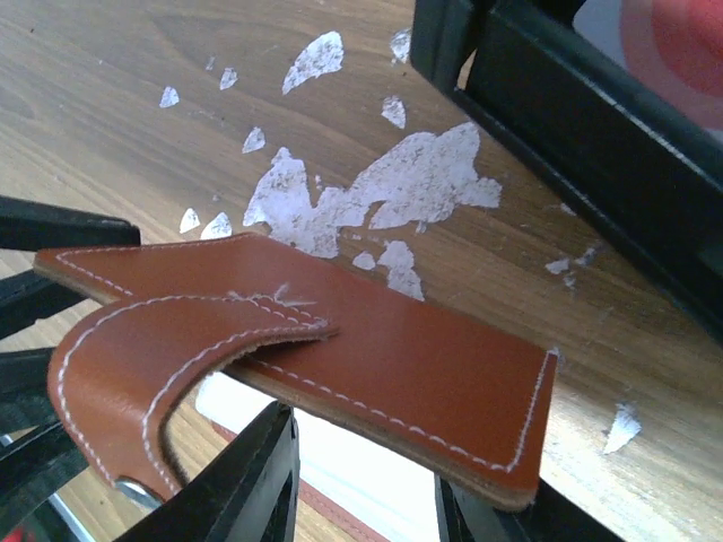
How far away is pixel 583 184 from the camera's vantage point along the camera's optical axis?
0.272ft

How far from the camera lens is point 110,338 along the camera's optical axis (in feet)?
0.242

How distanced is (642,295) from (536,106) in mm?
58

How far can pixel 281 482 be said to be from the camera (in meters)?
0.086

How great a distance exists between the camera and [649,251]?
0.260ft

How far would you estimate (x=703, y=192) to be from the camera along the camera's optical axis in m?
0.067

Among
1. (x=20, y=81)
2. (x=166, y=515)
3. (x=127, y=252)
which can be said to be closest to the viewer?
(x=166, y=515)

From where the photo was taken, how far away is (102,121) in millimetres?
207

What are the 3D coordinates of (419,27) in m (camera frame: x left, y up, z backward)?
(-0.011, 0.050, -0.089)

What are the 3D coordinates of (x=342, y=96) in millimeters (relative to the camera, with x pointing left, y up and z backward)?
(7, 57, -143)

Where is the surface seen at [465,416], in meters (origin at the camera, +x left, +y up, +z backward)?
(-0.018, -0.025, -0.076)

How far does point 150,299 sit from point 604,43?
11.1cm

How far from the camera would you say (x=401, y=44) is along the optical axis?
0.132 meters

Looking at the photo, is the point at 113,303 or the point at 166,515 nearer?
the point at 166,515

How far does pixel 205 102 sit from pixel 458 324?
5.16 inches

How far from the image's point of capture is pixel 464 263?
0.422 ft

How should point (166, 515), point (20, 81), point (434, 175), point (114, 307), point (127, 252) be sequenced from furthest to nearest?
point (20, 81) → point (434, 175) → point (127, 252) → point (114, 307) → point (166, 515)

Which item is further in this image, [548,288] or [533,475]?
[548,288]

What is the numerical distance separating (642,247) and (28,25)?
30.0 centimetres

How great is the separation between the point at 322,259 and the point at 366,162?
1.42 inches

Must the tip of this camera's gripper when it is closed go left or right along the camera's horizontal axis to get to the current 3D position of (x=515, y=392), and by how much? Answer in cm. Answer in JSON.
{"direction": "right", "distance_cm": 3.0}

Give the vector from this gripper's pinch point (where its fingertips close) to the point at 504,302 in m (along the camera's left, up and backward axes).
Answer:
(-0.039, 0.025, -0.029)

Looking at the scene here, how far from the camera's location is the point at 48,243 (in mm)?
106

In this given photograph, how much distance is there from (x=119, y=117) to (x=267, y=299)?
0.510 feet

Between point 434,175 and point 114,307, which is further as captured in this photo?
point 434,175

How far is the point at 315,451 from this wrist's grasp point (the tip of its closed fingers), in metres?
0.076

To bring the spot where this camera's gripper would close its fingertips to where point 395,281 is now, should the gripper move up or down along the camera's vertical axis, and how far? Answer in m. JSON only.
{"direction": "up", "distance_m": 0.030}
